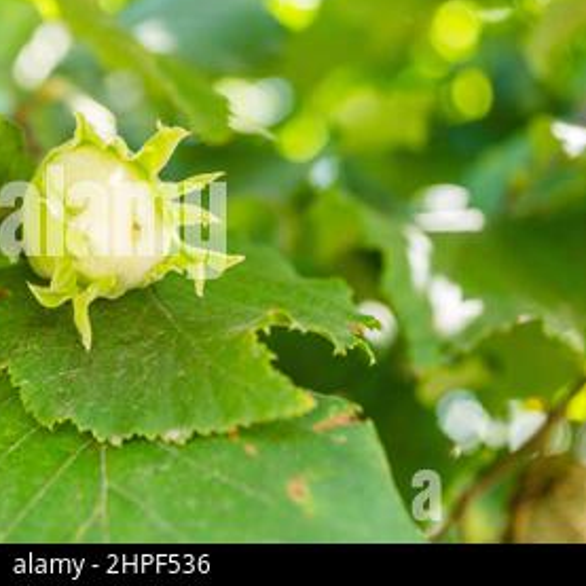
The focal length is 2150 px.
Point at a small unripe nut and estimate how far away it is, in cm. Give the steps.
Pixel: (111, 221)
Edges: (24, 250), (218, 176)
Apparent size = sqrt((218 - 24)^2 + (250 - 176)^2) = 208 px
True size ≈ 2.7 cm
Depth = focal length * true size / apparent size = 2150 * 2.7 / 208 = 27.9 cm
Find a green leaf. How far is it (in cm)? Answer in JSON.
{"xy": [163, 483], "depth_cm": 26.2}
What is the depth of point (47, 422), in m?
0.27
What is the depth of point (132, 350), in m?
0.28
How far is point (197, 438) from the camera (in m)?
0.27
